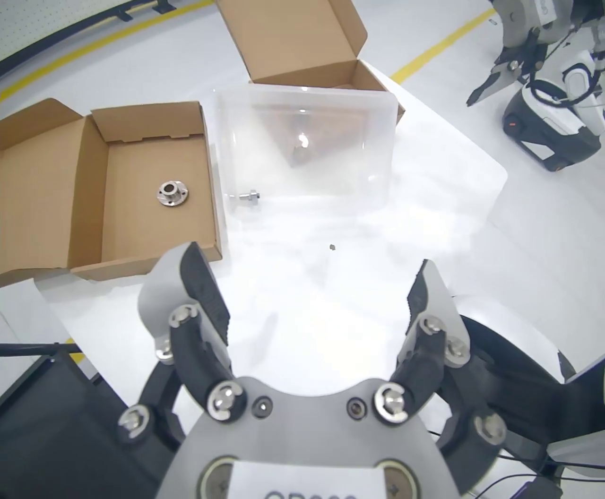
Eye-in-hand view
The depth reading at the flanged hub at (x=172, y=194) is 42 cm.
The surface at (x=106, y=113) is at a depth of 41 cm.
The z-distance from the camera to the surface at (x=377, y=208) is 52 cm.
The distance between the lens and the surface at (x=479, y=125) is 168 cm.
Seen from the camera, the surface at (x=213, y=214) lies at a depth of 41 cm.
